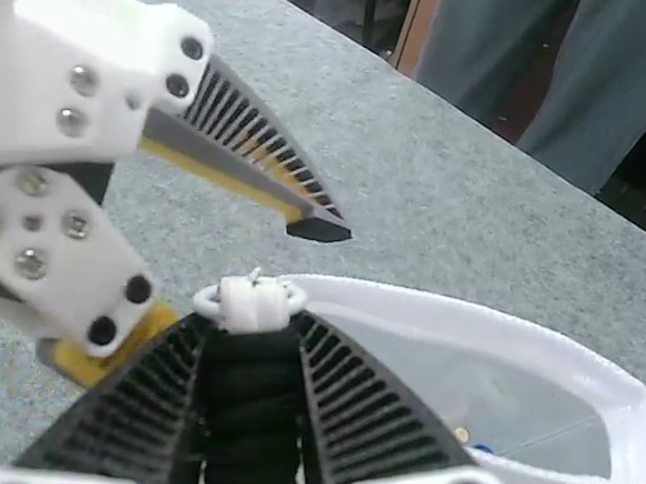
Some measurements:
Query: Distance of the spot at column 72, row 391 from the lens (inches)?
Result: 13.5
Query: Distance of the spot at column 274, row 248 from the lens (inches)?
Result: 17.0
Query: Distance of the spot at column 415, row 249 from the lens (inches)?
Result: 18.4
Query: Distance of the spot at column 320, row 455 from the lens (inches)?
Result: 3.4
Query: Distance of the spot at column 585, row 312 from the lens (inches)?
Result: 18.0
Query: Distance of the spot at column 195, row 67 from the lens (inches)?
Result: 5.3
Query: What depth would a depth sensor at the camera report for the spot at column 297, row 315 (inches)?
Result: 5.0
